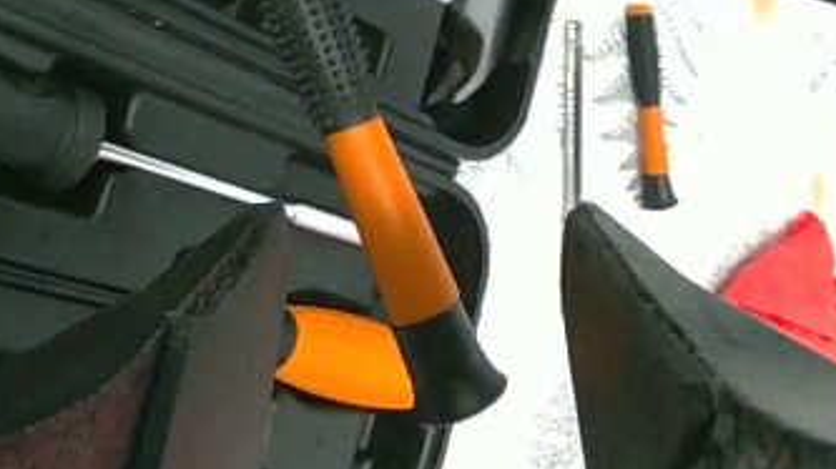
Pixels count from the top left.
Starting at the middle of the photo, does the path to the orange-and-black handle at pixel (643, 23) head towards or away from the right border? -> Towards
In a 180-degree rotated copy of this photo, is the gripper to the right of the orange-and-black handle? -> Yes
